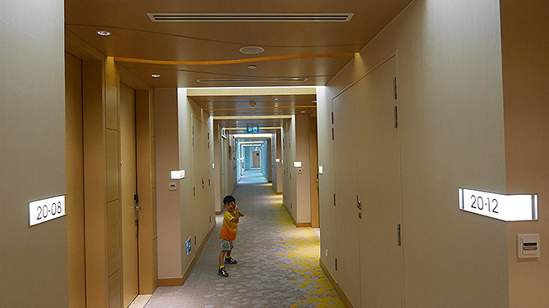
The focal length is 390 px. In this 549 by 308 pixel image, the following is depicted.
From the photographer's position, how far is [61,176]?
2085 millimetres

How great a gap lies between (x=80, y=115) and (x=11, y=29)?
6.80ft

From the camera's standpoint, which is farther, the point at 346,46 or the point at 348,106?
the point at 348,106

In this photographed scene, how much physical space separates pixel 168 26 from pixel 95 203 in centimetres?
183

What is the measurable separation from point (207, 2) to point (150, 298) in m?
4.14

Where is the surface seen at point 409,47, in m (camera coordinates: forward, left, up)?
(2.61, -0.89, 0.70)

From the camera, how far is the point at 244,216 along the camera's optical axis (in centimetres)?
1180

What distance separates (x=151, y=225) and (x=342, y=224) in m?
2.55

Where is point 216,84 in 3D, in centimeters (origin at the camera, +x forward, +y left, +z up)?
(561, 83, 98)

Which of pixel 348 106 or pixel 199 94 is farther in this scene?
pixel 199 94

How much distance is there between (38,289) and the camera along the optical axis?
1.79 m

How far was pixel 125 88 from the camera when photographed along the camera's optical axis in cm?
495

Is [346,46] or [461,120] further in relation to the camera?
[346,46]

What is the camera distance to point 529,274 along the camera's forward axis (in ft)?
5.23

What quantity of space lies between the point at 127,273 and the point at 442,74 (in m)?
4.33

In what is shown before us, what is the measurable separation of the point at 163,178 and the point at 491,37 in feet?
15.5

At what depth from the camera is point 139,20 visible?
275 centimetres

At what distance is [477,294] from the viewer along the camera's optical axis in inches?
72.1

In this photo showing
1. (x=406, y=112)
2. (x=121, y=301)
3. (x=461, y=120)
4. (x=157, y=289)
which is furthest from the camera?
(x=157, y=289)

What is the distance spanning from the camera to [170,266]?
5688 millimetres

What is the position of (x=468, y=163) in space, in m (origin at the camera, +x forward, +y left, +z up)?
(1.89, -0.93, -0.05)

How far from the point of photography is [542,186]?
160cm

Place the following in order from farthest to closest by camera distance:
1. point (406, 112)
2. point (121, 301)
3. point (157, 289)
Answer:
point (157, 289) > point (121, 301) > point (406, 112)
